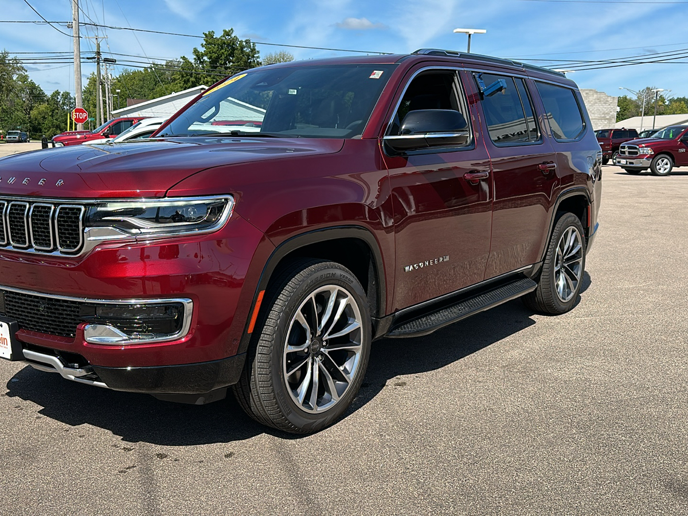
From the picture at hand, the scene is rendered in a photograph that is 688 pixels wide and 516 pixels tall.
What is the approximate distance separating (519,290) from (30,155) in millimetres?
3375

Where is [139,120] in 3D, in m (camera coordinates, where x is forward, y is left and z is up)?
(25.83, 7.53, 5.07)

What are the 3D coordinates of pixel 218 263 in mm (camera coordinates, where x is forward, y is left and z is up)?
(2965, 526, -23)

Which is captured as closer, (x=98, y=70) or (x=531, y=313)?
(x=531, y=313)

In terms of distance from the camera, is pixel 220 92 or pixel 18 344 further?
pixel 220 92

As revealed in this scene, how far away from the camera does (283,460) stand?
3348mm

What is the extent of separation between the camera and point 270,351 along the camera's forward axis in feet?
10.7

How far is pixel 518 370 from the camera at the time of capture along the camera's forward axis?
4716mm

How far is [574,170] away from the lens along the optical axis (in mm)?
5849

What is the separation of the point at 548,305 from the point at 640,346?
33.5 inches

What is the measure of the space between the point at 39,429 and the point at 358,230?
193 centimetres

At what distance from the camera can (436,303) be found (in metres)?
4.47

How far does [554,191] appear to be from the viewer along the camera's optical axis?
553 cm

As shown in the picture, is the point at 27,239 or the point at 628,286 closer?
the point at 27,239

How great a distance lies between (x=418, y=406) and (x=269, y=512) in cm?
140

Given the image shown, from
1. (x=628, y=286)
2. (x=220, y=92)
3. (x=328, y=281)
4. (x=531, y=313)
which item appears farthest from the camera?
(x=628, y=286)

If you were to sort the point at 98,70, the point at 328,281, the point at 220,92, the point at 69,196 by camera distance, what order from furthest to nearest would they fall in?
the point at 98,70
the point at 220,92
the point at 328,281
the point at 69,196

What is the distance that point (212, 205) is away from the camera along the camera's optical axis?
2.98 meters

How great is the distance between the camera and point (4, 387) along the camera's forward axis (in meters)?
4.16

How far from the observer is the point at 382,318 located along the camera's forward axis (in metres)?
4.00

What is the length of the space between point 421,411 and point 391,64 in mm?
2083

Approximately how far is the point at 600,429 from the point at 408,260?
134 cm

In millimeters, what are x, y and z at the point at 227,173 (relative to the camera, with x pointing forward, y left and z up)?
(3067, 507, 367)
